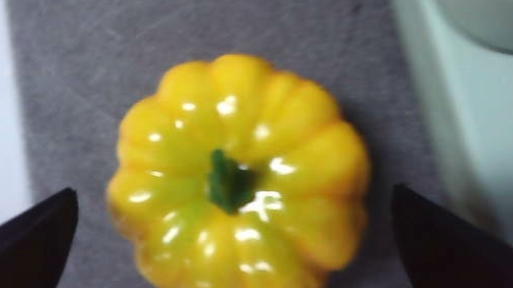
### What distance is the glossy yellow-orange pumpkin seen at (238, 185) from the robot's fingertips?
Around 0.4 centimetres

